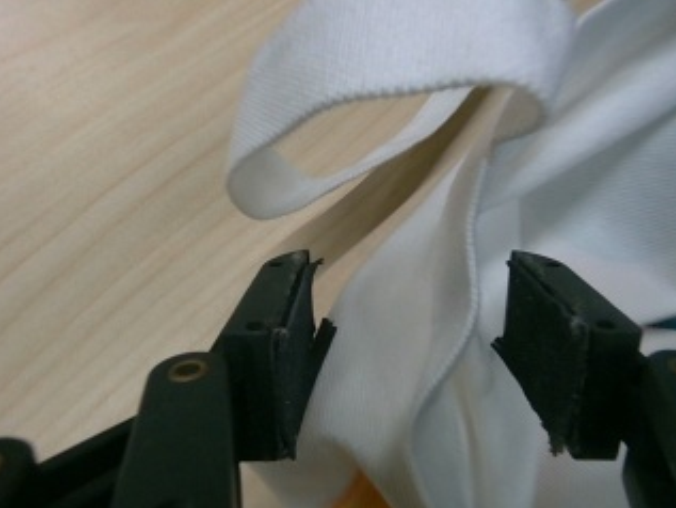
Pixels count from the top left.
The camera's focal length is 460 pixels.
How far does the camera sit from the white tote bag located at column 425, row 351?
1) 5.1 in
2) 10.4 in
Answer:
1
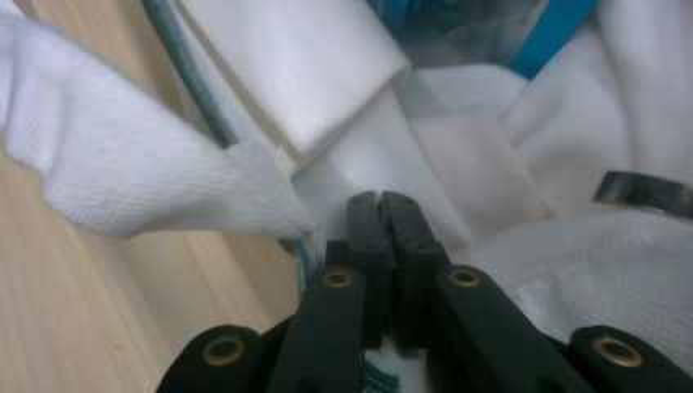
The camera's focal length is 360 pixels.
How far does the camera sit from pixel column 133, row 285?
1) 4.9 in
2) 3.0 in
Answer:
1
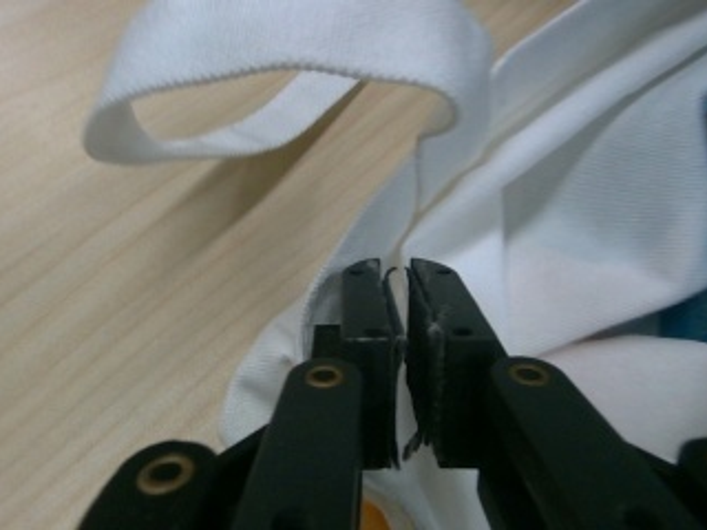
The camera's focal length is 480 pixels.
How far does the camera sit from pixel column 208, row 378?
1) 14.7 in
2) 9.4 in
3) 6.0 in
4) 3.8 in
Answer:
3
